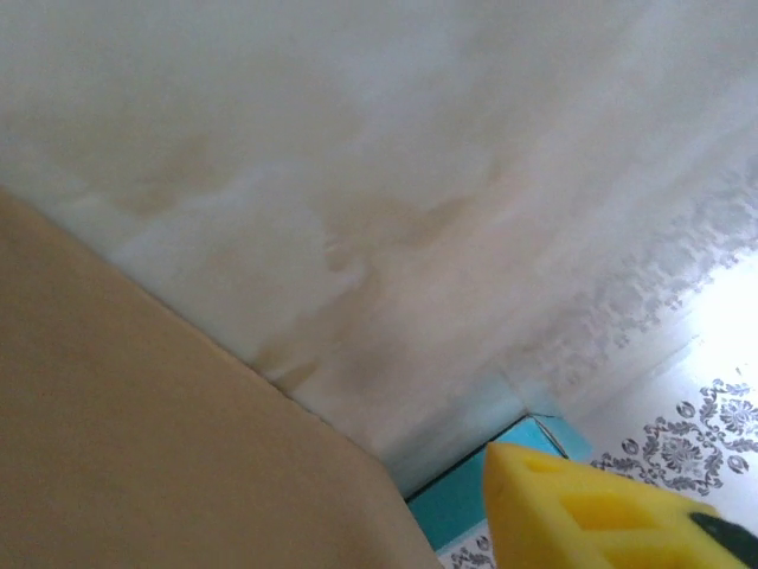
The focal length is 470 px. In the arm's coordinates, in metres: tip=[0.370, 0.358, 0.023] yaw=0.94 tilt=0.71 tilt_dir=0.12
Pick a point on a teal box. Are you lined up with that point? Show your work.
Teal box: at (462, 498)
Where the gripper would land if it went straight down: (347, 405)
Offset right in the picture ≈ 0.052 m
Offset up in the picture ≈ -0.165 m
Picture right, in the arm's axes = (cos(yaw), sin(yaw)) = (cos(0.94), sin(0.94)) = (0.590, 0.808)
Picture up, in the arm's axes = (-sin(yaw), cos(yaw)) = (-0.808, 0.590)
Move = offset right · picture right + offset up · picture up = 0.052 · (0.590, 0.808) + (-0.165) · (-0.808, 0.590) = (0.164, -0.055) m
Target = tip + move = (0.370, 0.358) + (0.164, -0.055) = (0.534, 0.303) m
Distance to move = √(0.164² + (-0.055)²) = 0.173 m
Lined up (within 0.02 m)? 0.173 ≥ 0.02, so no
